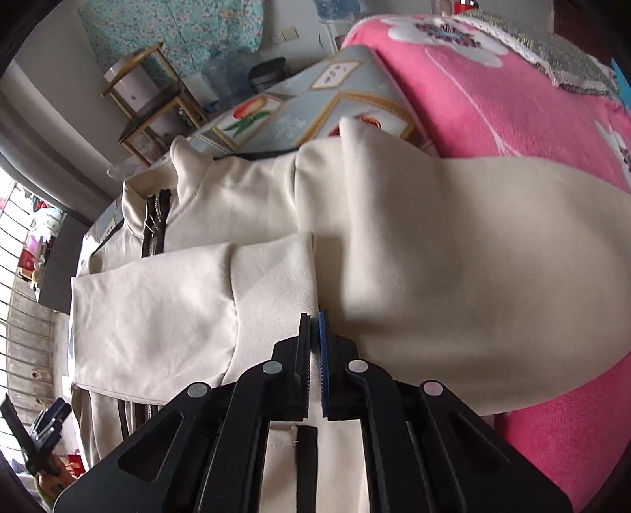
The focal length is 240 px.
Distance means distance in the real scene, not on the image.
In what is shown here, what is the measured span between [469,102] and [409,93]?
7.7cm

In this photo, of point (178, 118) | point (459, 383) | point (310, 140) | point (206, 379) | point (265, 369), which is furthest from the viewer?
point (178, 118)

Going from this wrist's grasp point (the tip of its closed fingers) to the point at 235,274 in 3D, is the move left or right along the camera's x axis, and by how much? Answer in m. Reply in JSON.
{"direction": "left", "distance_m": 0.059}

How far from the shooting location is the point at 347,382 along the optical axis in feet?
0.26

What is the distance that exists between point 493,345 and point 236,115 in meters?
0.41

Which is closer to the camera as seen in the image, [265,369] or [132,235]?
[265,369]

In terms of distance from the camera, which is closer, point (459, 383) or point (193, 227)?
point (459, 383)

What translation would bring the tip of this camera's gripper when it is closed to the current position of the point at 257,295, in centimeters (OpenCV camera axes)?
(-3.9, -1.4, 3.1)

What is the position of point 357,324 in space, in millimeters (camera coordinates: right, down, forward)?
(25, 36, 135)

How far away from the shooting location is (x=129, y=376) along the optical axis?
0.606ft

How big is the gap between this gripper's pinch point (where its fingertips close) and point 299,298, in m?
0.02

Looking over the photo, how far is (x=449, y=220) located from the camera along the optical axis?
143 millimetres

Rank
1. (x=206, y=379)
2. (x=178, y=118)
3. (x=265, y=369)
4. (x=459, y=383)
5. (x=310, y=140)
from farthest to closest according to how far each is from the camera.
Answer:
(x=178, y=118) > (x=310, y=140) > (x=206, y=379) > (x=459, y=383) > (x=265, y=369)

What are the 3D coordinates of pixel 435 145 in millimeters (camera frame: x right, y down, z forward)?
(110, -105, 182)

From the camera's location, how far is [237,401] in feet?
0.21

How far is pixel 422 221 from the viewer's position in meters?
0.14

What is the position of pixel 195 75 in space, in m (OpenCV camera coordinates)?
(-0.799, -1.255, 1.137)

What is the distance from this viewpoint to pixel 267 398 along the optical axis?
0.231 ft

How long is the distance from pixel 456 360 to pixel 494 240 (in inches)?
3.15

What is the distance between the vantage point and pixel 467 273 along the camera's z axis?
13.0 cm

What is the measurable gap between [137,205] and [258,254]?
224mm

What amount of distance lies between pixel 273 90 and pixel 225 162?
176 mm

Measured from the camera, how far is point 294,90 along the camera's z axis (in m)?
0.29

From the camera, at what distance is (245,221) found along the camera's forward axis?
0.698ft

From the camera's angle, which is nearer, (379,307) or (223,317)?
(379,307)

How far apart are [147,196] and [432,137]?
0.35 metres

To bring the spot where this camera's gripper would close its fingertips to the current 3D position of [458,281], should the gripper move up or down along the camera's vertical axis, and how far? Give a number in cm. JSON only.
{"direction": "up", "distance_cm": 2.5}
